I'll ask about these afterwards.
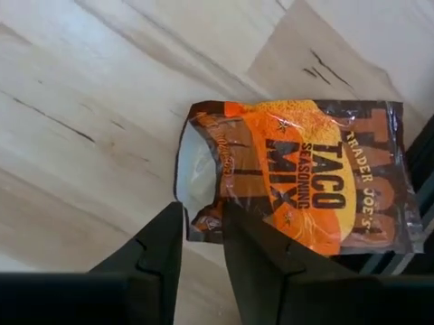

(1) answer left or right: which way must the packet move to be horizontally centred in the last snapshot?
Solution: left
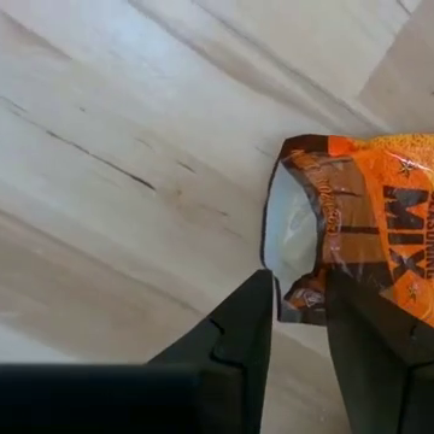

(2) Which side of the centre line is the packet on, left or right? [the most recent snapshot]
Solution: right
